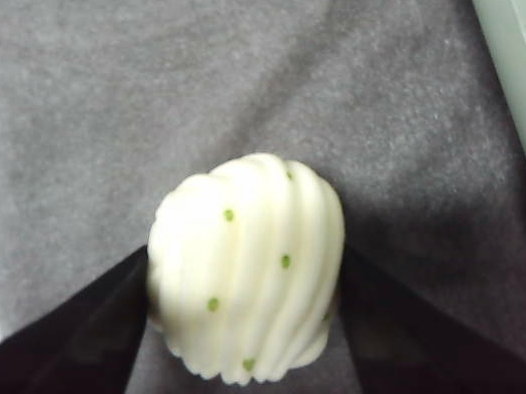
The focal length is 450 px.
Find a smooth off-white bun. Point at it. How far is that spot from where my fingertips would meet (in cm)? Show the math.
Where the fingertips would meet: at (245, 260), depth ≈ 12.3 cm
Smooth off-white bun: at (247, 236), depth ≈ 10.2 cm
Forward = object depth − fingertip depth = 10.2 − 12.3 = -2.1 cm
Right of the fingertips ≈ 0.1 cm
Down from the fingertips ≈ -1.1 cm
Total distance = √(forward² + right² + down²) = √((-2.1)² + 0.1² + (-1.1)²) = 2.4 cm
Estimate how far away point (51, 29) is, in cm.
13.7
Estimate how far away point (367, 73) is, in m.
0.14
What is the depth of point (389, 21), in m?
0.14
